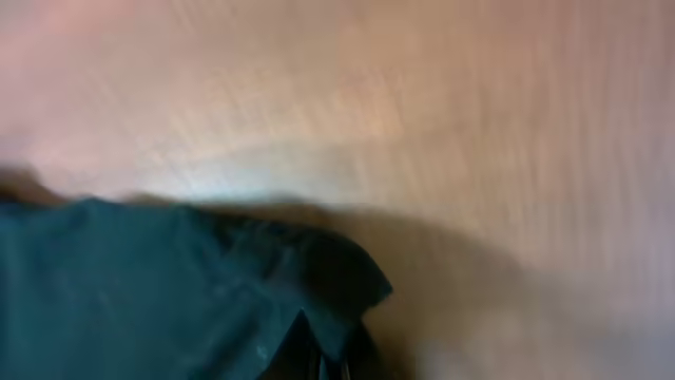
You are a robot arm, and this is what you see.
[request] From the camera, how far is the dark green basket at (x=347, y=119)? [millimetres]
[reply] not visible
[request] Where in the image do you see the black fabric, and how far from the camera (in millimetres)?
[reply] (x=316, y=280), 109 mm
